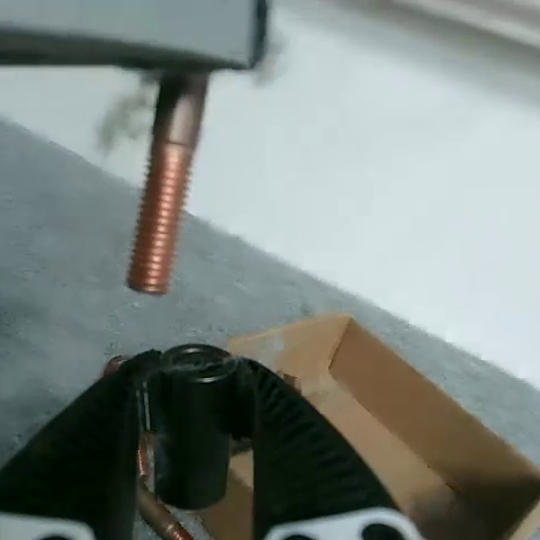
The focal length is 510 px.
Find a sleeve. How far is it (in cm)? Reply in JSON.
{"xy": [189, 433], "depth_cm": 11.4}
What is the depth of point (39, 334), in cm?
31.5
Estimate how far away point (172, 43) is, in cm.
9.6
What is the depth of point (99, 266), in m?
0.404
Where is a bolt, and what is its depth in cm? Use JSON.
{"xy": [161, 190], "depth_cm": 10.3}
